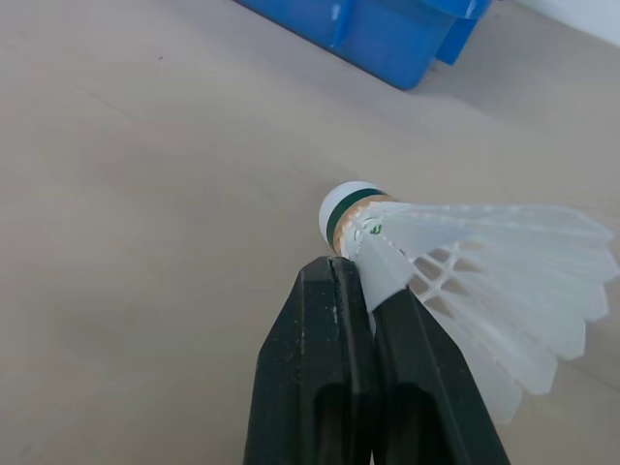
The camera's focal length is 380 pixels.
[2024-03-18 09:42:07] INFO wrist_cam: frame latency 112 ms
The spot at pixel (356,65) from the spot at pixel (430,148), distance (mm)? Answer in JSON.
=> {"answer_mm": 71}
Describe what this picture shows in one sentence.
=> A dark gripper holds a white feathered shuttlecock with a green band over a plain pale surface, with part of a blue plastic container at the top.
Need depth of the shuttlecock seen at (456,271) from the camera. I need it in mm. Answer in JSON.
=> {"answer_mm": 128}
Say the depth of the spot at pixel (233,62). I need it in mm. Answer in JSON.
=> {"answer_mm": 193}
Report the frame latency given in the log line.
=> 112 ms
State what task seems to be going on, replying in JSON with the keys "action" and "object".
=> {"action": "grasping", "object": "shuttlecock"}
